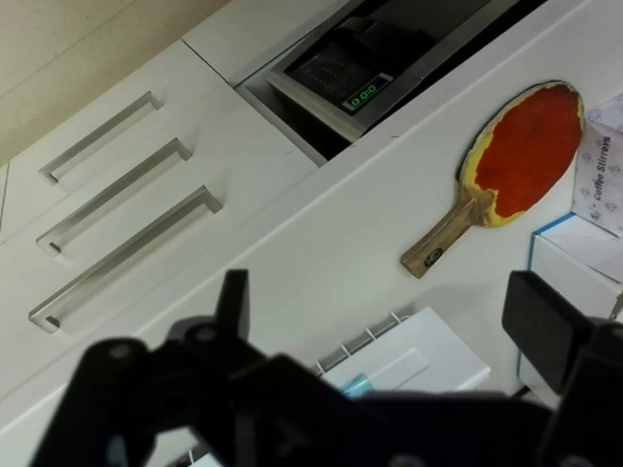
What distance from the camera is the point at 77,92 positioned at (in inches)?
42.93

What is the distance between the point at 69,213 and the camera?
694 mm

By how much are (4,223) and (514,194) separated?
0.79 meters

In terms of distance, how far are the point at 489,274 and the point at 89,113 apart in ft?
2.68

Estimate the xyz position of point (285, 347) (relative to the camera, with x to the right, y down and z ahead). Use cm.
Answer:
(-3.0, 12.7, 52.7)

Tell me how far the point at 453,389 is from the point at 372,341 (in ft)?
0.33

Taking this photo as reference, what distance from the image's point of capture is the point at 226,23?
0.97m

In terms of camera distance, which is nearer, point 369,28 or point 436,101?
point 436,101

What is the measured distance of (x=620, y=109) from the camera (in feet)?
1.74

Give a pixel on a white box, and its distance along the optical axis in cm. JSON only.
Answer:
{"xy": [575, 260], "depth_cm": 58.1}

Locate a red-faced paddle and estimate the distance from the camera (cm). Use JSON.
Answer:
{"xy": [530, 149], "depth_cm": 51.4}

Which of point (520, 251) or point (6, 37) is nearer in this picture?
point (520, 251)

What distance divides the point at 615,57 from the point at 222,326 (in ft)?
1.83

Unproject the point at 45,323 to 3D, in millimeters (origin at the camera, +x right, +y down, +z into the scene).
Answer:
(-290, 99, 503)

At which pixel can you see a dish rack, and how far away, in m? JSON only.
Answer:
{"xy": [439, 357], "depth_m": 0.495}

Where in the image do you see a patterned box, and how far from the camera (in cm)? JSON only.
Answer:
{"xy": [607, 176], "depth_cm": 54.9}

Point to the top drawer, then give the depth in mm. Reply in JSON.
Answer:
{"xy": [153, 265], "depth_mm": 510}

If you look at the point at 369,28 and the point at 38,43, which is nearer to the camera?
the point at 369,28

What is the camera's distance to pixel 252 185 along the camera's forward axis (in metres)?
0.53

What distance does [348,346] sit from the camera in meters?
0.57

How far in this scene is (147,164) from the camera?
0.64m

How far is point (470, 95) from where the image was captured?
0.45 m
